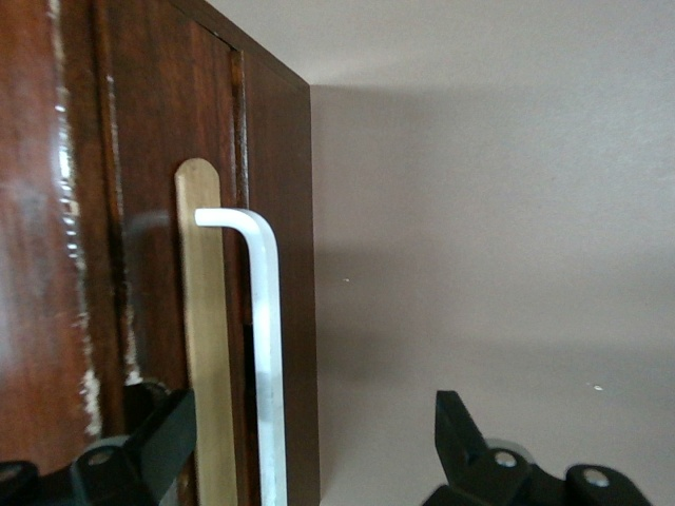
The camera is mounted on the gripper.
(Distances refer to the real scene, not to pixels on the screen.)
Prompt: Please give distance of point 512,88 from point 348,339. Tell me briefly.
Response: Close to 21.6 cm.

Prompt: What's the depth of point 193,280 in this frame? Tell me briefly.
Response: Around 16.9 cm.

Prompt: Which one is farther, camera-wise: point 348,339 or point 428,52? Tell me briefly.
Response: Point 348,339 is farther.

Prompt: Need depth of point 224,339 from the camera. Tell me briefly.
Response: About 18.7 cm.

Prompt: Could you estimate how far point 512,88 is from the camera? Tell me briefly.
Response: It's roughly 27.0 cm from the lens.

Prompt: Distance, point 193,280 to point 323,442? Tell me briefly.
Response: Looks like 23.4 cm.

